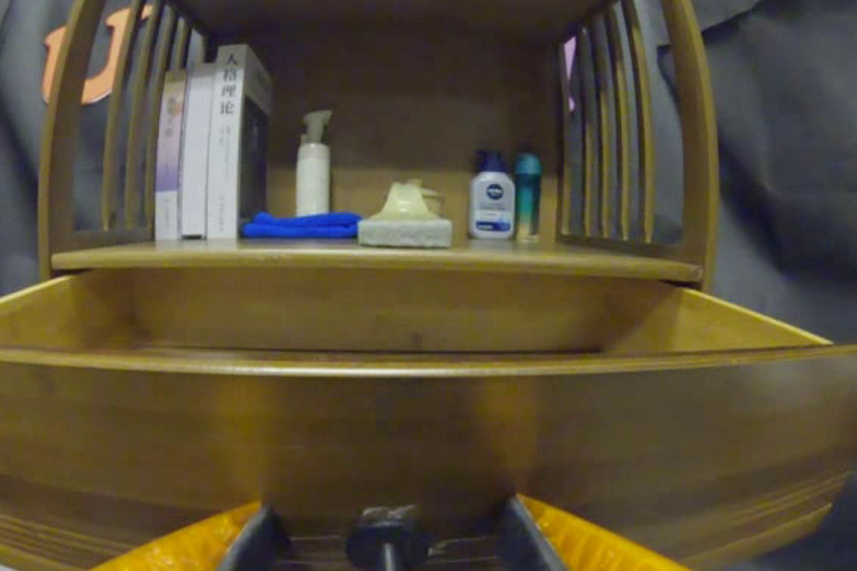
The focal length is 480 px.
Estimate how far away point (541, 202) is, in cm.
64.2
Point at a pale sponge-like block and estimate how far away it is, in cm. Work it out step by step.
Pixel: (379, 231)
Edge pixels: (358, 233), (451, 233)
Apparent size = 451 - 358 = 93 px
Real size ≈ 7.0 cm
Depth = focal length * real size / apparent size = 480 * 7.0 / 93 = 36.1 cm
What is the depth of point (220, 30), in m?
0.541
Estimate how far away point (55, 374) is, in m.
0.123
